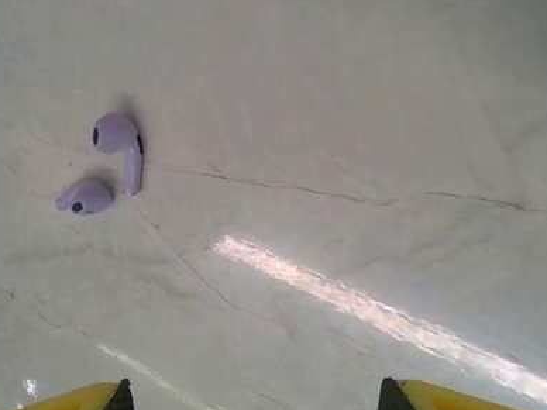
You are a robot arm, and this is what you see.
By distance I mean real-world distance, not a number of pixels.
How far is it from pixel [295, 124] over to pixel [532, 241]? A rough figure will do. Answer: approx. 0.08 metres
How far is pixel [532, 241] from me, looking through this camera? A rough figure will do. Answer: approx. 0.16 metres
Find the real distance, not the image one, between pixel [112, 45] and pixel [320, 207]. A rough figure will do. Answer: approx. 0.10 metres
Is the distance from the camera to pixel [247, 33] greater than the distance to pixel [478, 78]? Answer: yes
